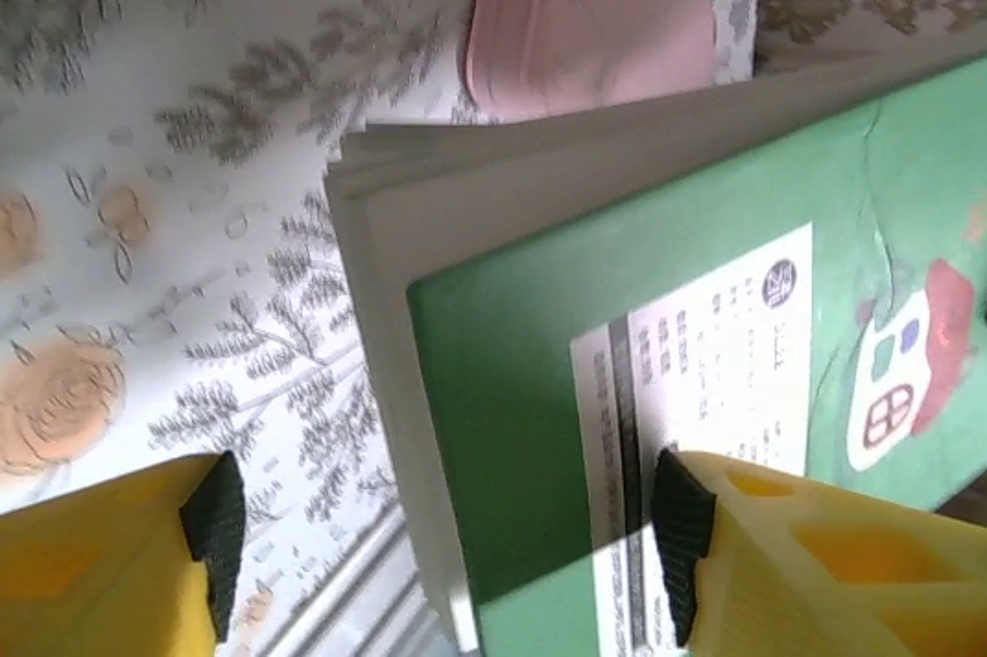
How far should I advance the hand so its fingertips are level with the pink flat case seen at (594, 0)? -> approx. 19 cm
What is the green book seen at (631, 390)'s position relative to the fingertips, in the tool frame? -> 2 cm to the right, 2 cm up and 0 cm back
In this wrist-cam shot, is the pink flat case seen at (594, 0) on the left or the right side of the fingers? -> right
